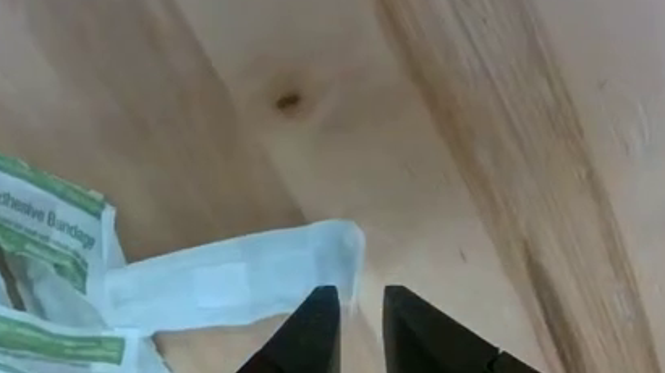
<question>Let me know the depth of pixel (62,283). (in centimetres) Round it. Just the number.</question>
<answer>11</answer>
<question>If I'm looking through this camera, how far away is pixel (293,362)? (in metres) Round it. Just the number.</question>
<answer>0.07</answer>
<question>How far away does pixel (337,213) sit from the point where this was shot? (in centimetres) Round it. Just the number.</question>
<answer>11</answer>
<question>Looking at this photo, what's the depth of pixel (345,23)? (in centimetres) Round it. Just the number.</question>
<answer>10</answer>
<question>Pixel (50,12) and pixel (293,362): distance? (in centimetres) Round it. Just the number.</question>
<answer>8</answer>
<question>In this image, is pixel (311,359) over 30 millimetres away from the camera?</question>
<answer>Yes.</answer>
